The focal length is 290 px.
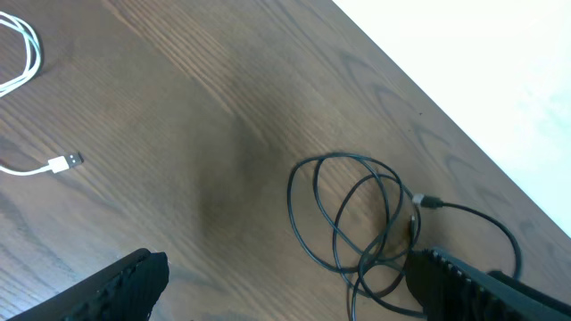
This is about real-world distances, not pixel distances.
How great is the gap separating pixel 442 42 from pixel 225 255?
51.6 centimetres

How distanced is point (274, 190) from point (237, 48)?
0.733ft

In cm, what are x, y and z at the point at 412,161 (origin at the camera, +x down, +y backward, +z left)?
(0.1, -52.7, -22.8)

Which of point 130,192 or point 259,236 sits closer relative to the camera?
point 130,192

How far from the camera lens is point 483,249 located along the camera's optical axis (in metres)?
0.536

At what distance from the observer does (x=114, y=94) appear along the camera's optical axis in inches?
13.62

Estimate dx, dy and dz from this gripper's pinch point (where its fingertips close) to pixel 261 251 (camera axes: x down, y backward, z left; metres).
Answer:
(0.079, -0.270, 0.032)

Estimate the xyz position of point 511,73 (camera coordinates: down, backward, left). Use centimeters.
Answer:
(-15.4, -50.1, -39.1)

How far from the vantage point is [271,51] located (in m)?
0.466

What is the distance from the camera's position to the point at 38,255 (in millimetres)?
274

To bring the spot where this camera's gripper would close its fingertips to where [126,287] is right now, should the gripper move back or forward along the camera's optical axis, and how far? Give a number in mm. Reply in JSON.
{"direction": "back", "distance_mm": 19}

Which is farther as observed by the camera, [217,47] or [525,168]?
[525,168]

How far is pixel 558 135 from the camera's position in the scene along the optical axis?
53.3 centimetres

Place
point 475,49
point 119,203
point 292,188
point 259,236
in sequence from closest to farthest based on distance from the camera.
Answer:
point 119,203
point 259,236
point 292,188
point 475,49

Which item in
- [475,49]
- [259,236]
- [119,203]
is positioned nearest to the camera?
[119,203]

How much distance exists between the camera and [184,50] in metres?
0.402

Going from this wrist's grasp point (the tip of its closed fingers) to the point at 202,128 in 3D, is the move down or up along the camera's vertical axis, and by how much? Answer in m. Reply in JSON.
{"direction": "up", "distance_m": 0.077}

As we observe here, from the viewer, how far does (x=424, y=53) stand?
554 millimetres

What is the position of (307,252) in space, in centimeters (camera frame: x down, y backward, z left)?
(12.2, -38.9, -2.6)

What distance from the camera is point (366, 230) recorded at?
0.439 meters

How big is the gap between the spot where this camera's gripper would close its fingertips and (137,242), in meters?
0.275

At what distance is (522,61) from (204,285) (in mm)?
596

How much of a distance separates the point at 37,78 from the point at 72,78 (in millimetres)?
32

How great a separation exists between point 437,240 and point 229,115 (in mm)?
403

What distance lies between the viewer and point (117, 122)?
1.109 ft

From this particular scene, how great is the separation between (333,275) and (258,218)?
0.131m

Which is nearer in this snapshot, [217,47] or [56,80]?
[56,80]
